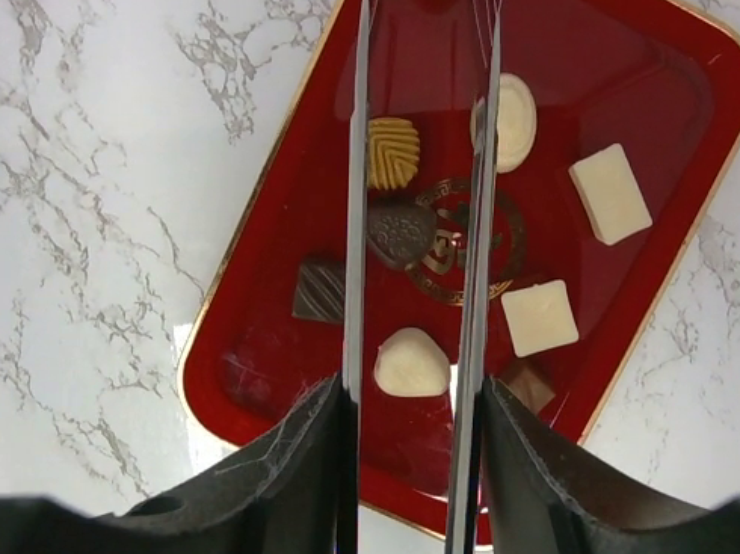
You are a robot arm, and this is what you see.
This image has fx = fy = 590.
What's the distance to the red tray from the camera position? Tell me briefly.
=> Looks like 9.7 in.
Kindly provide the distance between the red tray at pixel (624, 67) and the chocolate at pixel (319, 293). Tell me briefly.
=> Looks like 6.3 in.
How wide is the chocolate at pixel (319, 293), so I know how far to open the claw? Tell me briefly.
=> Looks like 0.7 in.
